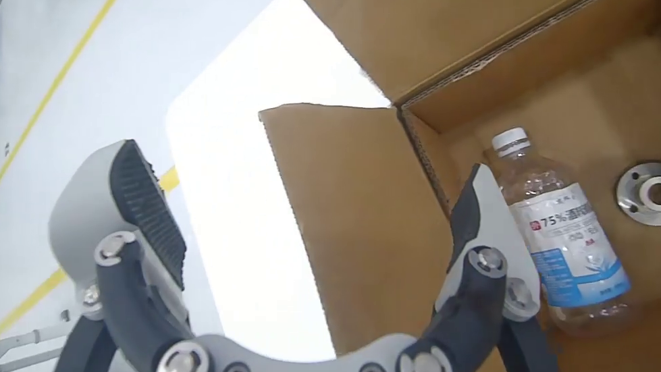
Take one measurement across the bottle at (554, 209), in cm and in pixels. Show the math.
Physical span ~ 18.2 cm
Endpoints: (522, 129), (604, 334)
Span in the image = sqrt((604 - 522)**2 + (334 - 129)**2) = 221 px
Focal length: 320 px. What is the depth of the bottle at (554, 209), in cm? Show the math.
Depth = focal length * physical span / span in the image = 320 * 18.2 / 221 = 26.4 cm
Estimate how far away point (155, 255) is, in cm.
8.7
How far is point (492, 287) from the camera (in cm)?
7.4
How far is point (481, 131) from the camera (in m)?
0.329
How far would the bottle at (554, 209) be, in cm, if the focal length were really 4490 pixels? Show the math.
Depth = focal length * physical span / span in the image = 4490 * 18.2 / 221 = 369.8 cm
